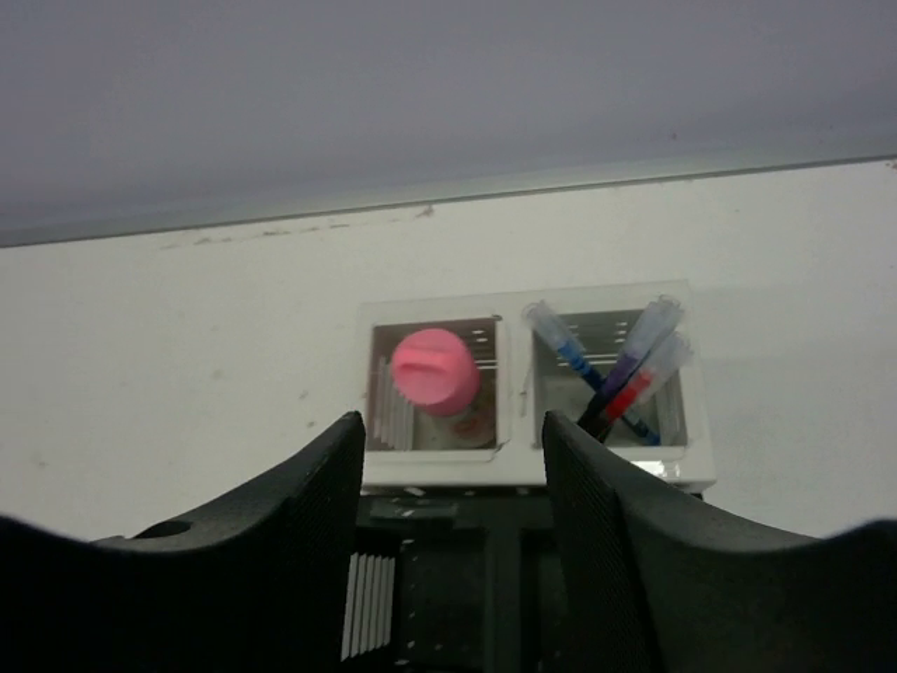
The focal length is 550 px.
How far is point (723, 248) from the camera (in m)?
0.439
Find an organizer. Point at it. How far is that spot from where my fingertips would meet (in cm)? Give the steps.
Where the fingertips would meet: pixel (454, 411), depth ≈ 14.9 cm
Organizer: pixel (409, 452), depth ≈ 29.1 cm
Ahead = object depth - fingertip depth = 29.1 - 14.9 = 14.2 cm
Right of the fingertips ≈ -2.5 cm
Down from the fingertips ≈ 3.8 cm
Distance = √(ahead² + right² + down²) = √(14.2² + (-2.5)² + 3.8²) = 14.9 cm
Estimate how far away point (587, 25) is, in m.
0.385
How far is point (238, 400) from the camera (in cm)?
47.5
